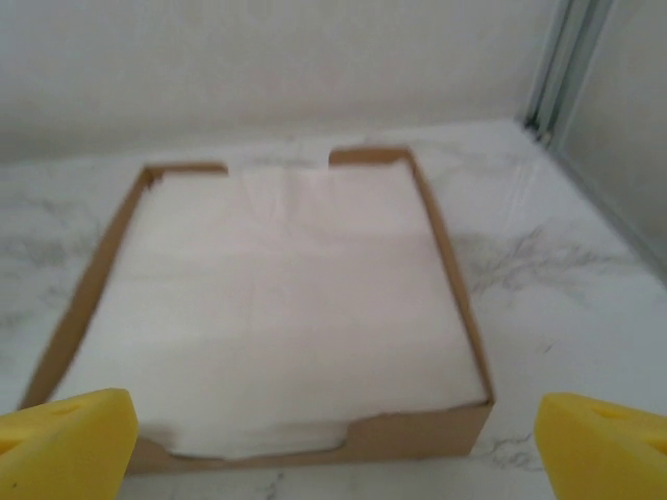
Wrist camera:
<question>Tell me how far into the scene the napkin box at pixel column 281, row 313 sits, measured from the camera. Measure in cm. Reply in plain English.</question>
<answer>Estimated at 22.8 cm.</answer>
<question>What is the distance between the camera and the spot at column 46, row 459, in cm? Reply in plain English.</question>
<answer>The depth is 6.7 cm.</answer>
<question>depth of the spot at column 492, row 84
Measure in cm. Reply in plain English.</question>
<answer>Roughly 46.2 cm.</answer>
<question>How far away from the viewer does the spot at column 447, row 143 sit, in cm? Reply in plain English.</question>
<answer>Looks like 42.7 cm.</answer>
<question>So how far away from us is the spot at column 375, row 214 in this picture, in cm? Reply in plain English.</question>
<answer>28.6 cm.</answer>
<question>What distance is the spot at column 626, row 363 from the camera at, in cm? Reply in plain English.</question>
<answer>Somewhere near 24.2 cm.</answer>
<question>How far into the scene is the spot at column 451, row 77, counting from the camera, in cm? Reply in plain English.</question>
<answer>I'd say 45.2 cm.</answer>
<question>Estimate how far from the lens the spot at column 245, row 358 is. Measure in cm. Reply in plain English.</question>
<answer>20.8 cm from the camera.</answer>
